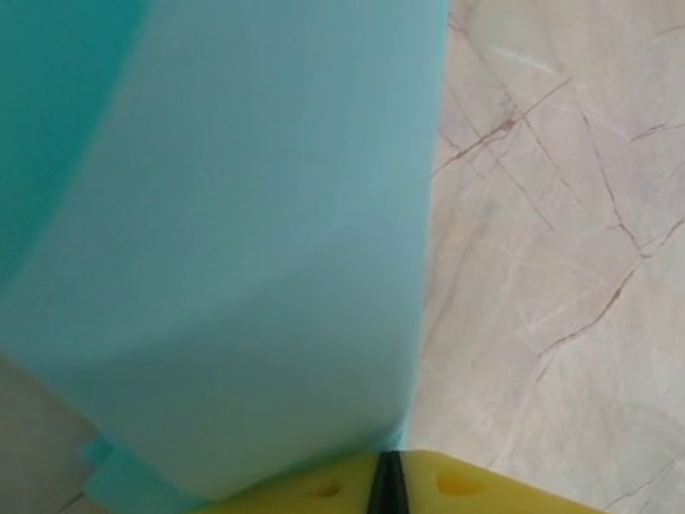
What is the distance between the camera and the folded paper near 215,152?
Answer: That's 62 mm.
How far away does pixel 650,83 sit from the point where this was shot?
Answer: It's about 110 mm away.
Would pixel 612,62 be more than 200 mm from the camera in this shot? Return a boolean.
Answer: false
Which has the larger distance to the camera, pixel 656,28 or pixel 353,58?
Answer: I think pixel 656,28.
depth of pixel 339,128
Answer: Depth: 70 mm.
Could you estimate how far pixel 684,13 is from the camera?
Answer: Approximately 110 mm.
